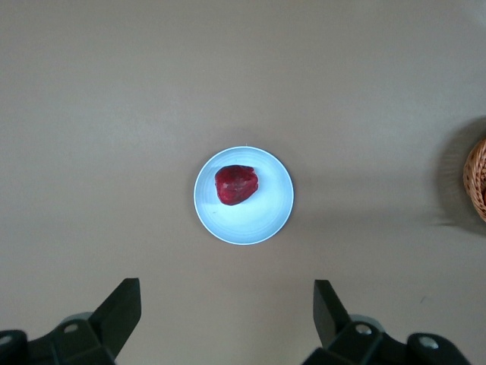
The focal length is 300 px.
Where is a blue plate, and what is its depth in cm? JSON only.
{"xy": [248, 222], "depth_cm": 61.6}
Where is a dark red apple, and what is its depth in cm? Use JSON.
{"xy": [237, 182], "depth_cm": 53.6}
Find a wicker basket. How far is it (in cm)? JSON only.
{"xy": [474, 167], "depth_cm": 54.8}
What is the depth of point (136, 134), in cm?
59.8
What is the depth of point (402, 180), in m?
0.613
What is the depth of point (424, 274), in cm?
62.9
